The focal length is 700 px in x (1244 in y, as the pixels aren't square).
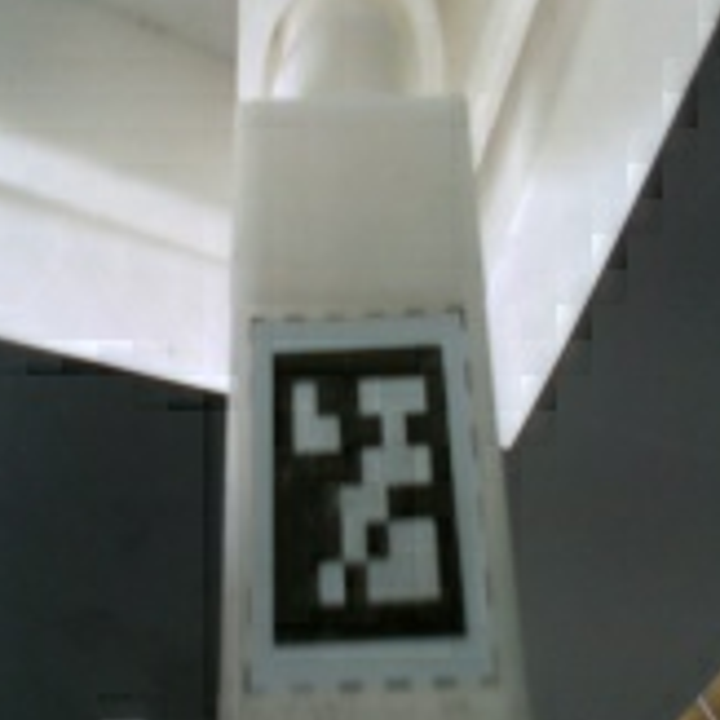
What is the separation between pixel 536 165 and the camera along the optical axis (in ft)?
0.408

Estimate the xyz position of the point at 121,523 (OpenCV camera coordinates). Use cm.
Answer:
(-7.1, 2.8, 20.4)

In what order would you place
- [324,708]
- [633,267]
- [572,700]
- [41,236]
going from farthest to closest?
[572,700]
[633,267]
[41,236]
[324,708]

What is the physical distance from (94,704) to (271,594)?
0.211 m

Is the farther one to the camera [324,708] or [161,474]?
[161,474]

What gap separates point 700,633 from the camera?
10.36 inches

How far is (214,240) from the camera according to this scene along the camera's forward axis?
0.121m

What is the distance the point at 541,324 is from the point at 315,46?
67mm

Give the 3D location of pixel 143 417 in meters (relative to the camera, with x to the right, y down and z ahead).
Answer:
(-0.058, 0.009, 0.185)

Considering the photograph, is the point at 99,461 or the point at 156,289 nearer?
the point at 156,289

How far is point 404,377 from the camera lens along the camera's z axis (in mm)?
76

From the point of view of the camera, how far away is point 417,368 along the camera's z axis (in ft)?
0.249

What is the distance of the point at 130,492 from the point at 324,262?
13.9 cm

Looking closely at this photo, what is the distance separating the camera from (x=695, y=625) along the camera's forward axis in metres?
0.260

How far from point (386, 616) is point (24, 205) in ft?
0.261

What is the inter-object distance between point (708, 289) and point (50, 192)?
0.155 metres

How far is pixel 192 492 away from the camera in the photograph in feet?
0.661

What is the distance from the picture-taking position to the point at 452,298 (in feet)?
0.257

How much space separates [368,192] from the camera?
8.1 centimetres

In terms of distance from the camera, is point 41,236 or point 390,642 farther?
point 41,236

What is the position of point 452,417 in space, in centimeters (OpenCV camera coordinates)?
(1.0, 0.3, 7.5)

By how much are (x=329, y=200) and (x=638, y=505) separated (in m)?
0.172

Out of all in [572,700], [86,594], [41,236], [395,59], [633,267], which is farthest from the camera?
[572,700]
